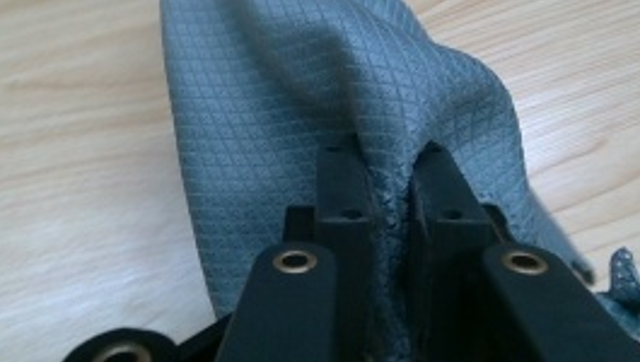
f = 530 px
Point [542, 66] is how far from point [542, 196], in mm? 59 mm
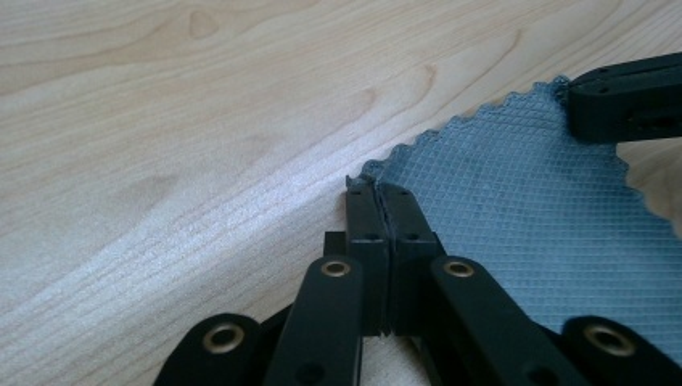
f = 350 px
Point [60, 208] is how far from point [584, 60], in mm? 237 mm
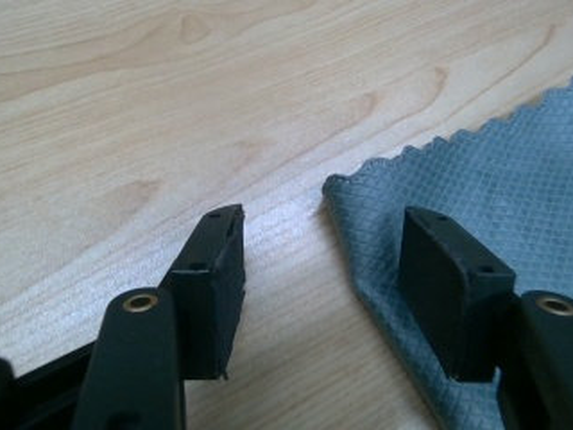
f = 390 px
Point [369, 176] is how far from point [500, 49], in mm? 108 mm
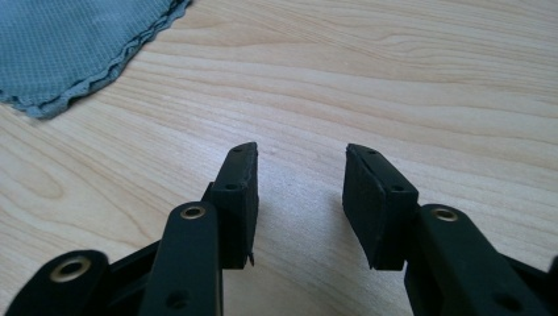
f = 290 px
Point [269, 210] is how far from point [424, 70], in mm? 112 mm
